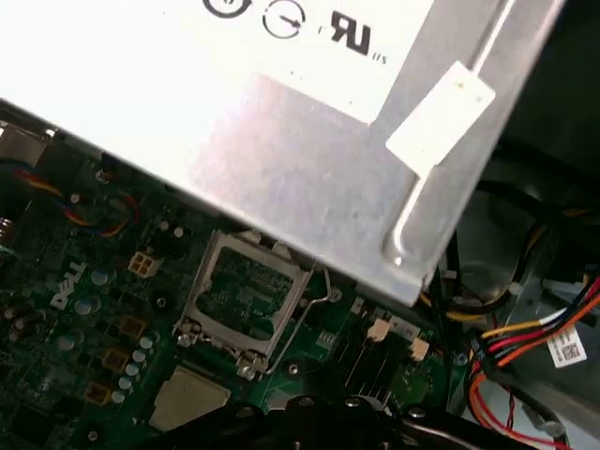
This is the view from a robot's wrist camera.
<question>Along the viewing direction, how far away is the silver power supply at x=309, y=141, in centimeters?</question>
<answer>It's roughly 4.9 cm from the lens.</answer>
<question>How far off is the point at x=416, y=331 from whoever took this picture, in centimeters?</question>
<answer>Somewhere near 18.8 cm.</answer>
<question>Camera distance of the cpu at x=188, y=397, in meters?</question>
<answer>Maybe 0.181 m.</answer>
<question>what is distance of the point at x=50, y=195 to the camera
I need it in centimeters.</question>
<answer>Around 18.2 cm.</answer>
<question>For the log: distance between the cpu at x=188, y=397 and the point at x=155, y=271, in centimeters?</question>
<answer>About 6.4 cm, straight-line.</answer>
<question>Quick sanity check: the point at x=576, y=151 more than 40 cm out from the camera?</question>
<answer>No.</answer>
